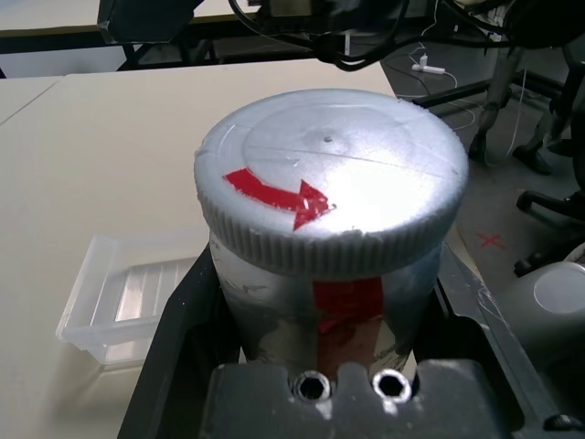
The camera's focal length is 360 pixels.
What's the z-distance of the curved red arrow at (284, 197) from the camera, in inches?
2.6

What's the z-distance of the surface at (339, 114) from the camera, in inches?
3.4

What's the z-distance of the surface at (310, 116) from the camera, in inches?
3.4

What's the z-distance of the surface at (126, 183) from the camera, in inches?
14.9

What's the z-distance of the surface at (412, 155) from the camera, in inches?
2.9

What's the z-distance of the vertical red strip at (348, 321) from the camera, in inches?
2.8

